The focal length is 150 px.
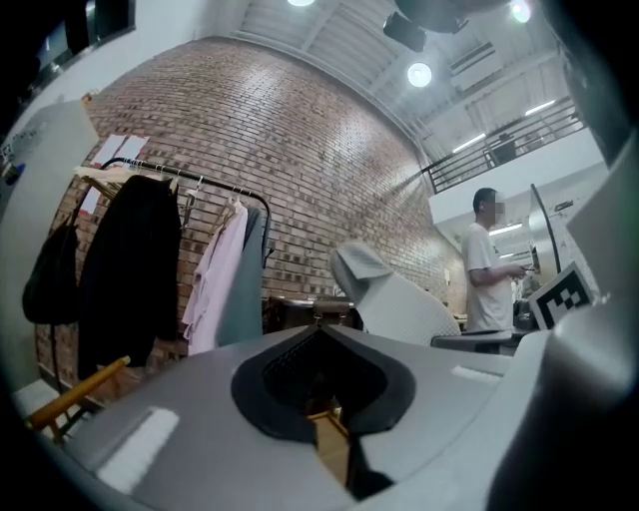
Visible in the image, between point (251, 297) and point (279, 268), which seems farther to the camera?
point (279, 268)

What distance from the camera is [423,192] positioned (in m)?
2.640

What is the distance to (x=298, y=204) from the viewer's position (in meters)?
1.055

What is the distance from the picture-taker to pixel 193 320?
0.526 meters

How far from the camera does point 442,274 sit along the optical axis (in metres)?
2.360

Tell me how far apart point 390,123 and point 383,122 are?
1.666 feet

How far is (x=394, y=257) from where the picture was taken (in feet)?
5.087

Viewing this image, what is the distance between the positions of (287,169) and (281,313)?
1033 millimetres

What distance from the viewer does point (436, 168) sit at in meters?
2.912

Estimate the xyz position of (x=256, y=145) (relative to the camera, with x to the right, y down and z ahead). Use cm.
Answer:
(-48.4, -82.9, 96.8)

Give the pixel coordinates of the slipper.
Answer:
(400, 299)

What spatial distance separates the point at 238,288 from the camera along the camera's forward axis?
0.371 metres

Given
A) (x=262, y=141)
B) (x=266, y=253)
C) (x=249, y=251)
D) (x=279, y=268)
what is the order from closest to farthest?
(x=249, y=251) → (x=266, y=253) → (x=279, y=268) → (x=262, y=141)

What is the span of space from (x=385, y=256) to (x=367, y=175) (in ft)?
3.199

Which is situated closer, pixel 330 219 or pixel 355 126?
pixel 330 219

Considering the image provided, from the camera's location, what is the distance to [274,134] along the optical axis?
3.511ft

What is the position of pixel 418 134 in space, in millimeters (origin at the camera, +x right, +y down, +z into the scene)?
(2992, -3579, 3356)

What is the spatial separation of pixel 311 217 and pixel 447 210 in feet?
9.395
